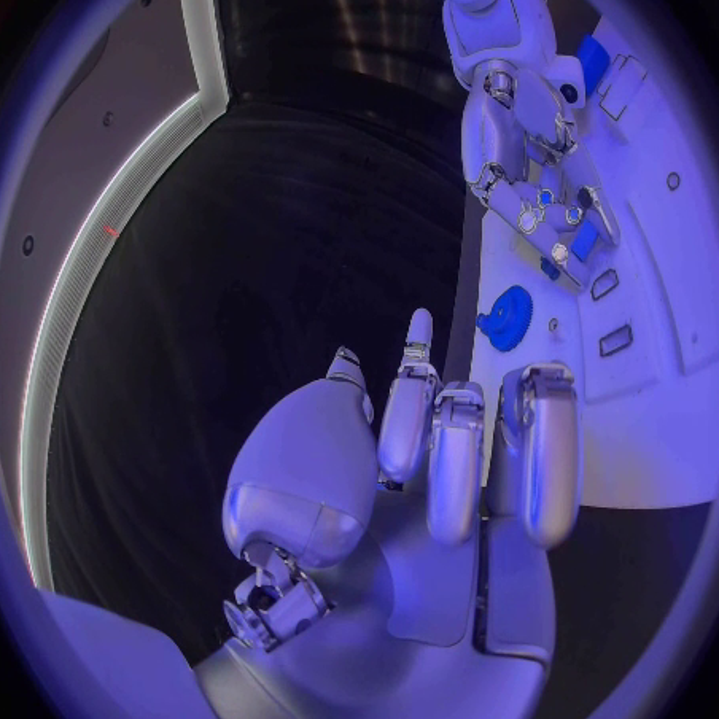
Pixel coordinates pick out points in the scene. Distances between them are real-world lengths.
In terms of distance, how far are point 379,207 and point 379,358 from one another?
1.545 ft

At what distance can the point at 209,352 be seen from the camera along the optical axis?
0.577 m

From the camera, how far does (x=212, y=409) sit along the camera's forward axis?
0.545m

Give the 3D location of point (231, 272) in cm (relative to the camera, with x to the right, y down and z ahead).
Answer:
(-43.7, -23.7, 63.6)

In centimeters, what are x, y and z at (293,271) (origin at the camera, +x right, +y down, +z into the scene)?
(-21.4, -23.0, 65.6)

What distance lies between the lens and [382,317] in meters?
0.649

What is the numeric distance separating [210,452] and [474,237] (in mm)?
794

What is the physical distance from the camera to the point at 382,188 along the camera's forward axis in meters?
0.758

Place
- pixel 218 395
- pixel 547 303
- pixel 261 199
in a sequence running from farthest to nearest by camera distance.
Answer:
pixel 261 199, pixel 218 395, pixel 547 303

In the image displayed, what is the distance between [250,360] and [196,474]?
0.330m

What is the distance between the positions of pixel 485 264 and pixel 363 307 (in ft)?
1.339

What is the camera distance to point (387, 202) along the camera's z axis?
0.742 metres

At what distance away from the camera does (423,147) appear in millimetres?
875

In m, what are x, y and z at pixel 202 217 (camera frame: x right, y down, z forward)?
(-0.645, -0.469, 0.673)

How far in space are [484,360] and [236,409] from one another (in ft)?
2.009

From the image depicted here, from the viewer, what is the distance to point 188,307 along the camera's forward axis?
59.5cm

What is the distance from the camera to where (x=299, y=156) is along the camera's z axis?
772 millimetres

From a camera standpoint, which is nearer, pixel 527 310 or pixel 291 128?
pixel 527 310

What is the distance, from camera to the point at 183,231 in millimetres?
653

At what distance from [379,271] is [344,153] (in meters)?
0.535

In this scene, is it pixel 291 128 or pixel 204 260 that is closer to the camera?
pixel 204 260

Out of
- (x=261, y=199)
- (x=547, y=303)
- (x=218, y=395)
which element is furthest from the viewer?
(x=261, y=199)
